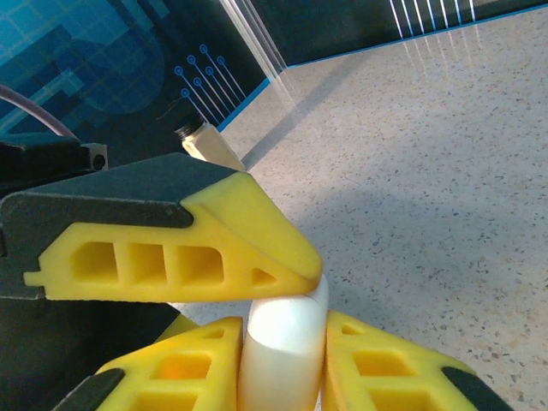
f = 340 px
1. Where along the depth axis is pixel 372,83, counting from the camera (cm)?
Roughly 46.5 centimeters from the viewpoint.
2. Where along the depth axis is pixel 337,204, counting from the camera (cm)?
Roughly 33.0 centimeters from the viewpoint.
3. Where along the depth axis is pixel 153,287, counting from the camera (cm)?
Roughly 7.5 centimeters from the viewpoint.
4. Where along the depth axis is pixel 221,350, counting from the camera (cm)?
Roughly 7.0 centimeters from the viewpoint.
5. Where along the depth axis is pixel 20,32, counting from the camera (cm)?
Roughly 51.3 centimeters from the viewpoint.
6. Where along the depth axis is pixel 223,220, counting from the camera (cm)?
Roughly 7.5 centimeters from the viewpoint.
